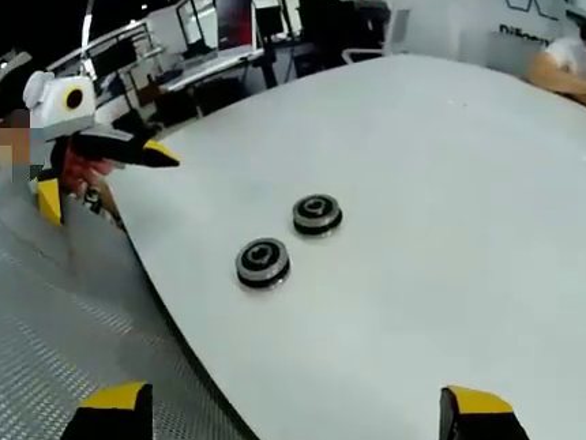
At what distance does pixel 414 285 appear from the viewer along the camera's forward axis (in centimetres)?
19.4

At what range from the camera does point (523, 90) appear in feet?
1.889

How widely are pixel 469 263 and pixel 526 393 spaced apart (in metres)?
0.113

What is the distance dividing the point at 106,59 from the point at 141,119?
0.984 metres

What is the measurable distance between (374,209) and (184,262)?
188 millimetres

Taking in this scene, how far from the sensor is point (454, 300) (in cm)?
17.7

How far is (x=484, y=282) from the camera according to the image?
0.181 m

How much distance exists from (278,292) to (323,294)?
0.114 ft

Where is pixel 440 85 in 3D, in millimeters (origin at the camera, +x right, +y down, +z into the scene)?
(362, -344, 594)

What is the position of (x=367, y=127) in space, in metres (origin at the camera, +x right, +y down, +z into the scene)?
(0.114, -0.145, 0.422)

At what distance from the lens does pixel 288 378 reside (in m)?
0.160

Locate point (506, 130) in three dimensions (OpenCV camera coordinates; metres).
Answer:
(0.356, -0.162, 0.373)

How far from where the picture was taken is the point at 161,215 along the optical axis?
0.334m

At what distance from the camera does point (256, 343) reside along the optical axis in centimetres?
18.3

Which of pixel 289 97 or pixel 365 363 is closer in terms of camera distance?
pixel 365 363

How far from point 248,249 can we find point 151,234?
0.150 metres

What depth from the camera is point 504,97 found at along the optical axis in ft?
1.683

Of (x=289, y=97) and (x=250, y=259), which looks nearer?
(x=250, y=259)

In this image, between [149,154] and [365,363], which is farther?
[149,154]

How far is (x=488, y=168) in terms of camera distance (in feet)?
0.963

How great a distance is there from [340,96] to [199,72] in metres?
0.362

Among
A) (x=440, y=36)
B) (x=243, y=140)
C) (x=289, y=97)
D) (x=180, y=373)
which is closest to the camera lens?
(x=180, y=373)

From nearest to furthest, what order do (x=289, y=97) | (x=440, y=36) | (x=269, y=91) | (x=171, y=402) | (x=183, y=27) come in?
(x=171, y=402), (x=289, y=97), (x=269, y=91), (x=440, y=36), (x=183, y=27)
